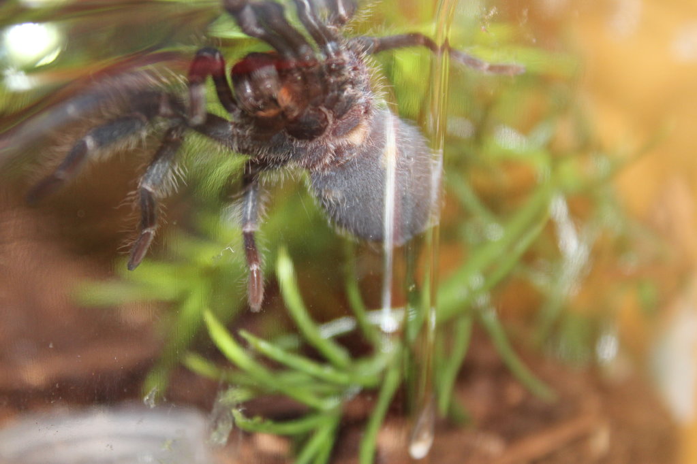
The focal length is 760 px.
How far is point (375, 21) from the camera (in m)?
0.10
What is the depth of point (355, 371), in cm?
11.3
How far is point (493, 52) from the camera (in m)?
0.12
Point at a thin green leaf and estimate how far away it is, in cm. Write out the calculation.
Location: (304, 316)
Opposite edges: (279, 250), (341, 368)
Span in the image = √((341 - 279)² + (368 - 250)²) = 133 px
Physical span ≈ 1.8 cm
Depth = focal length × physical span / span in the image = 760 × 1.8 / 133 = 10.3 cm
